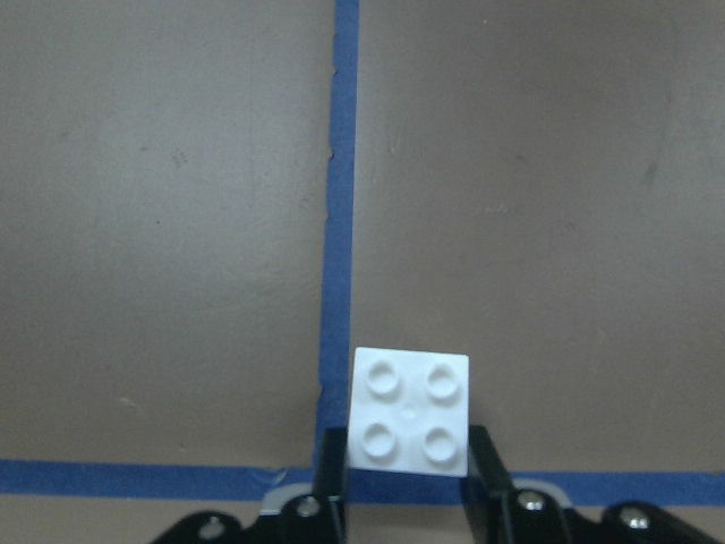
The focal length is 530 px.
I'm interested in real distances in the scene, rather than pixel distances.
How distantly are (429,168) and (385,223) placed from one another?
0.091ft

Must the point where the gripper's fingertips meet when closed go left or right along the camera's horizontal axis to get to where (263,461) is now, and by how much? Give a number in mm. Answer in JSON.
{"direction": "left", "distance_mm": 43}

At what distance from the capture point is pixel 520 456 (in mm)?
164

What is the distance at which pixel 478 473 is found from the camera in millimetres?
136

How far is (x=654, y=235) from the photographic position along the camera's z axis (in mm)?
187

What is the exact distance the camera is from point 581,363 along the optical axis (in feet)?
0.568

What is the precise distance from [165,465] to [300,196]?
0.325ft

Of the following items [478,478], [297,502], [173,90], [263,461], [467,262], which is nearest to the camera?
[297,502]

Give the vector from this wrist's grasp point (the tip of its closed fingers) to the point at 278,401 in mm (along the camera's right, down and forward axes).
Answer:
(-40, -16, 9)

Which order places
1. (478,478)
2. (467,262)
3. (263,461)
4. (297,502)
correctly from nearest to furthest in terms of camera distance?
(297,502) < (478,478) < (263,461) < (467,262)

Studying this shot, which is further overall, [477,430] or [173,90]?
[173,90]

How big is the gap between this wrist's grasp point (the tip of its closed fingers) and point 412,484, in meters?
0.008

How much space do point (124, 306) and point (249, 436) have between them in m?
0.062

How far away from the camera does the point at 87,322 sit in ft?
0.577

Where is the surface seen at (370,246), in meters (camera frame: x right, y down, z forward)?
(0.002, -0.009, 0.185)

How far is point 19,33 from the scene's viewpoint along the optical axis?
8.33 inches

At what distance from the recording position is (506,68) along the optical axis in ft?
0.681

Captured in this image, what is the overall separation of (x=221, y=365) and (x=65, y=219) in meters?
0.079

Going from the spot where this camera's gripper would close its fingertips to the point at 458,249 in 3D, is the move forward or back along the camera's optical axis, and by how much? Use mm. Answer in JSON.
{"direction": "forward", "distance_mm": 25}

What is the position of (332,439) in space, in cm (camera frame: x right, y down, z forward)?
(-0.9, 4.8, 15.1)

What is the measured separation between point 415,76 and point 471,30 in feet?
0.107

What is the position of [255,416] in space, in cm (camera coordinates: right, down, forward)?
(-3.5, 4.6, 16.7)

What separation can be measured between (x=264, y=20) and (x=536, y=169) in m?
0.124

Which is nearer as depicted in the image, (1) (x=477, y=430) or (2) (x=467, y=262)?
(1) (x=477, y=430)

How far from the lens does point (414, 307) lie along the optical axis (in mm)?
178

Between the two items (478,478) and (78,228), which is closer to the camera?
(478,478)

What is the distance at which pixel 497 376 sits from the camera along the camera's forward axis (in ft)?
0.563
